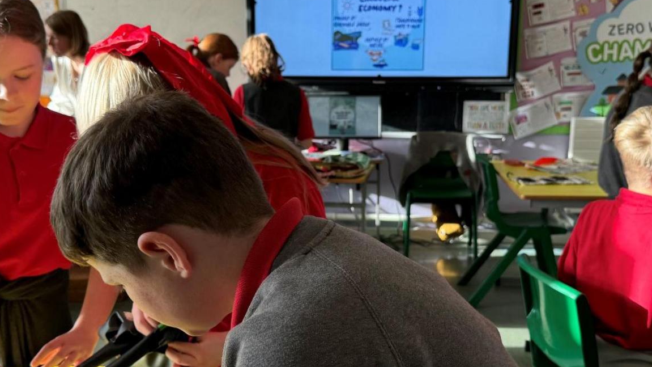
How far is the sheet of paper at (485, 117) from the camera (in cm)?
590.6
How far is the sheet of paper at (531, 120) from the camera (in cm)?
587.9
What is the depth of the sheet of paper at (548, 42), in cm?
576.2
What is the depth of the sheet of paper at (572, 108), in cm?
583.2
